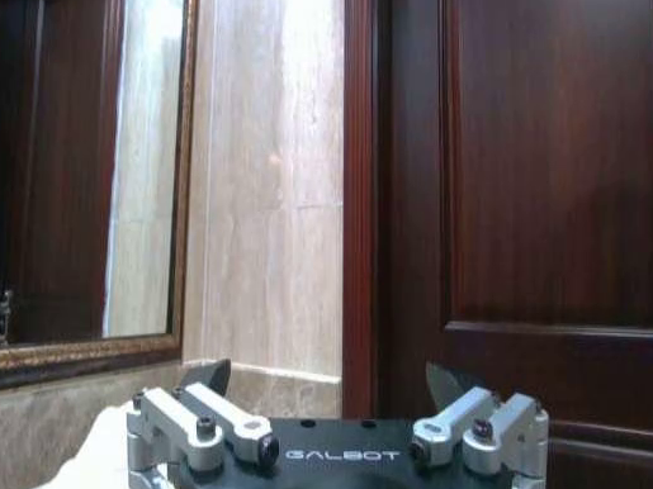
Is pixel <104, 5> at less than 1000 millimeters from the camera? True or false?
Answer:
False.
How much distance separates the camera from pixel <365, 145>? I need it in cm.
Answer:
88.0 centimeters.
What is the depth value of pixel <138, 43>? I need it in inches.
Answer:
46.5 inches.
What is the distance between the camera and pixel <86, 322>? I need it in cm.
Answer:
125.9 centimeters.
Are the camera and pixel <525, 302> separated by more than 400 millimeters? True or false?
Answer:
True.
